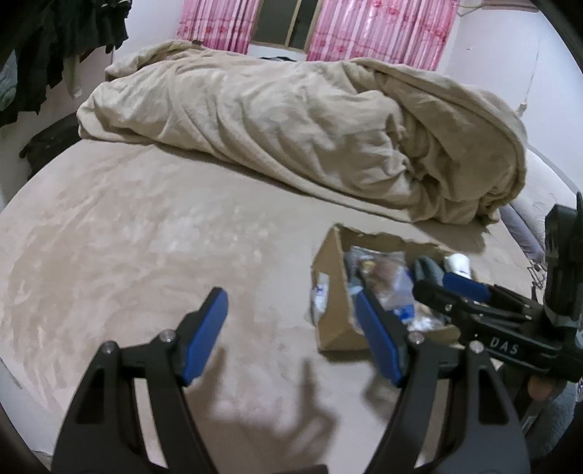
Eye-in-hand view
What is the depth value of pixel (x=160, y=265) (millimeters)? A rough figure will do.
220
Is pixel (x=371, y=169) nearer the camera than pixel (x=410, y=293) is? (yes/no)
no
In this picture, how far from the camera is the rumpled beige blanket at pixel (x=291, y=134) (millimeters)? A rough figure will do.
350
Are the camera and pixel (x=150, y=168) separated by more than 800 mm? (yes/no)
no
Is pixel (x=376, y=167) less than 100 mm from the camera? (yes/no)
no
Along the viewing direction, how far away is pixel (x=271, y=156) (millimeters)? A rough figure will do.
377
